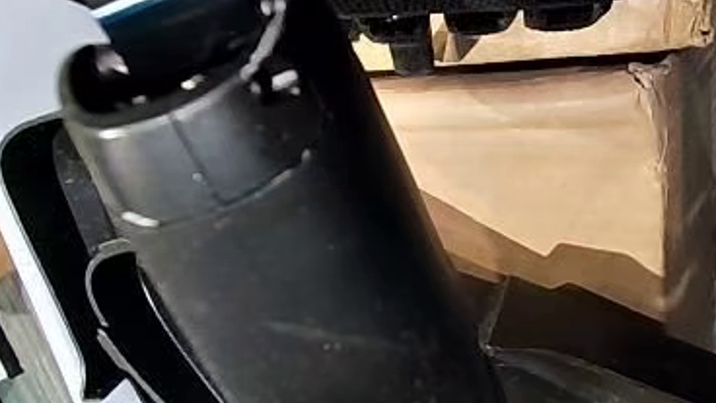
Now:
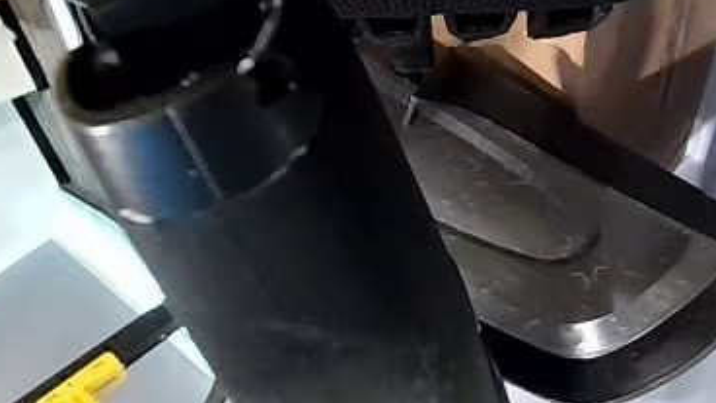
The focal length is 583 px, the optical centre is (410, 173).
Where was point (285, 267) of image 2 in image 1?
on the gripper
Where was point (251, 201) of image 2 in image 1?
on the gripper
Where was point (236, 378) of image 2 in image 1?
on the gripper
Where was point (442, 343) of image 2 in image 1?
on the gripper
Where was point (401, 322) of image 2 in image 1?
on the gripper
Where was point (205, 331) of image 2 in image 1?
on the gripper
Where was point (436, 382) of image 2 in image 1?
on the gripper
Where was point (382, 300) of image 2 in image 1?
on the gripper
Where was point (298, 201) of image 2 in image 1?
on the gripper
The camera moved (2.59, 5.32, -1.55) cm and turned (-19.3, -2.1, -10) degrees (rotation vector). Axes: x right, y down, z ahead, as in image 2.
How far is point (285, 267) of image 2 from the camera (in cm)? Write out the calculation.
In image 1: it moves with the camera, so can't triangulate
Estimated depth ≈ 6.5 cm
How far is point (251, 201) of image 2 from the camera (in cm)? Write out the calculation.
In image 1: it moves with the camera, so can't triangulate
Estimated depth ≈ 6.1 cm
